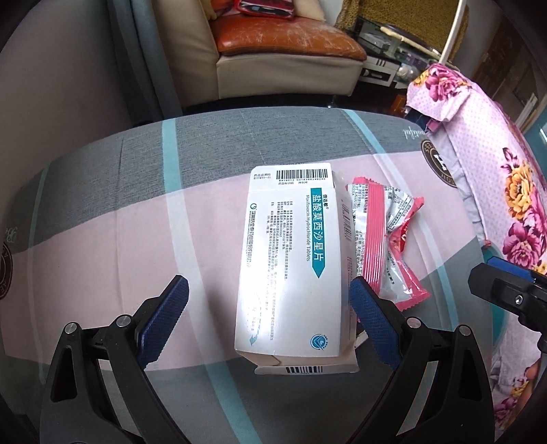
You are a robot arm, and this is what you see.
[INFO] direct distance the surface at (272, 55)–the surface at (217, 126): 0.644 m
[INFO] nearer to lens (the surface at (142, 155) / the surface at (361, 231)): the surface at (361, 231)
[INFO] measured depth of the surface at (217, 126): 0.189 m
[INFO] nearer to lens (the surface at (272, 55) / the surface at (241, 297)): the surface at (241, 297)
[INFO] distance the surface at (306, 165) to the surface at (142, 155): 0.155 m
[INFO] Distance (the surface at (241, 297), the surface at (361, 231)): 0.086 m
